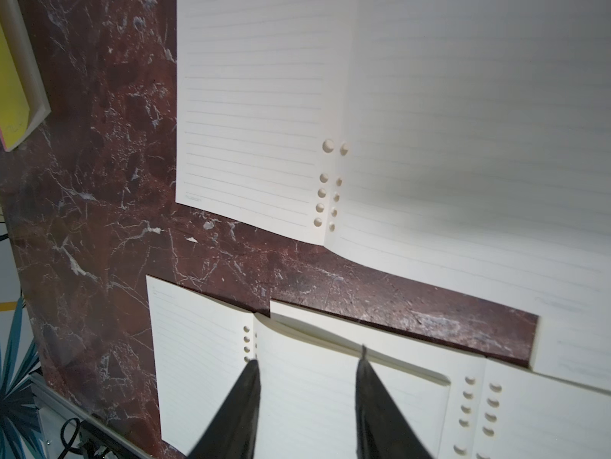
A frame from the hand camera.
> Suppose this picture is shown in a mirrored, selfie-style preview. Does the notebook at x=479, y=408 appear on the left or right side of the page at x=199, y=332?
left
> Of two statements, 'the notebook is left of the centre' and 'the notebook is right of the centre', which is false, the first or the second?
the first
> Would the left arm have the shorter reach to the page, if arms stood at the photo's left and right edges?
yes
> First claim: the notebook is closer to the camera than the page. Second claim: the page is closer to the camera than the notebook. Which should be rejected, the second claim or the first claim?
the second claim
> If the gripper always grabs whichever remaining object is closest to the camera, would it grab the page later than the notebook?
yes
